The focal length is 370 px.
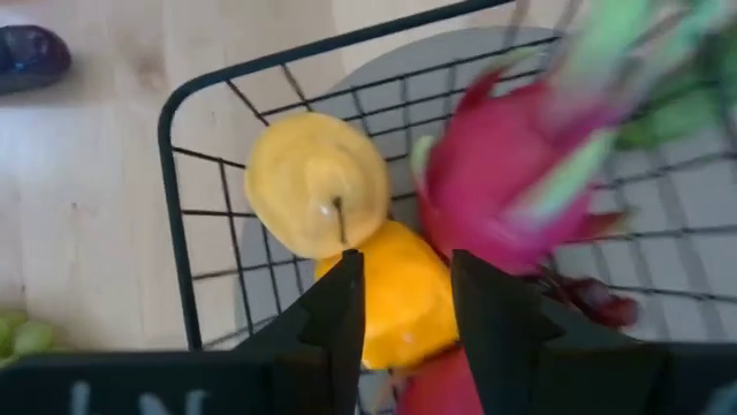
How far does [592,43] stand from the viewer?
0.454 feet

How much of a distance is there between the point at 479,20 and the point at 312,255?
0.728 feet

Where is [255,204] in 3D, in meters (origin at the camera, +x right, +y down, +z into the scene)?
(-0.055, -0.001, 0.187)

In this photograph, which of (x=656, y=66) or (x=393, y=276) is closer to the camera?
(x=656, y=66)

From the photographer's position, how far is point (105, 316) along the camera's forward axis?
0.926ft

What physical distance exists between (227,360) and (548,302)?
0.205ft

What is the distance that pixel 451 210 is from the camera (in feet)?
0.61

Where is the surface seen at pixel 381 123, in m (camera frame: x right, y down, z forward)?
(0.013, -0.061, 0.277)

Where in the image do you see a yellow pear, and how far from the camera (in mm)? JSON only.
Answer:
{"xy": [317, 190], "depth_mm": 172}

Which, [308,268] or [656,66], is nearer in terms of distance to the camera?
[656,66]

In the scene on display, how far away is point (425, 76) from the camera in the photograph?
0.28 m

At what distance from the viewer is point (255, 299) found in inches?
10.74

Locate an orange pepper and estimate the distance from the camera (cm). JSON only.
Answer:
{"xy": [397, 301], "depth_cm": 18.8}

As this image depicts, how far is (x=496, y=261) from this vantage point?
0.606 feet

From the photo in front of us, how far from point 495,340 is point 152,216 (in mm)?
288

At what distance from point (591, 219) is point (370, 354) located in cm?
13.7

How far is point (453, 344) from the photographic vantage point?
0.682ft

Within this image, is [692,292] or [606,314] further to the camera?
[692,292]

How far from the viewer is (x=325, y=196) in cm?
17.0
